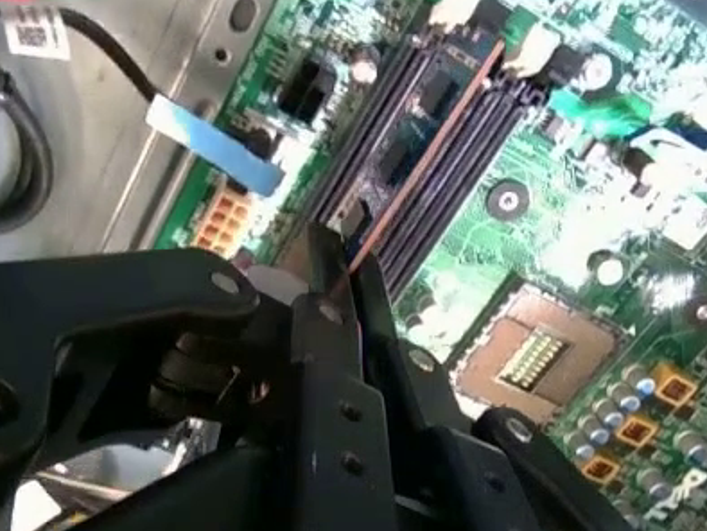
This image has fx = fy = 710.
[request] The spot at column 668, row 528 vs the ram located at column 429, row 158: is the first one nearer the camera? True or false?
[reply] False
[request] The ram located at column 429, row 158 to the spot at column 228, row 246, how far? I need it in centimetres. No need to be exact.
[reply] That's roughly 6 centimetres.
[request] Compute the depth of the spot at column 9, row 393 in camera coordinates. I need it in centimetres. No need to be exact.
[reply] Somewhere near 7 centimetres.
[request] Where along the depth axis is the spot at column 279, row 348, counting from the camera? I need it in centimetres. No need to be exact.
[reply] 11 centimetres from the camera.
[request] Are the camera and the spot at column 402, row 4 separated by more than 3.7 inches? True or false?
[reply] True
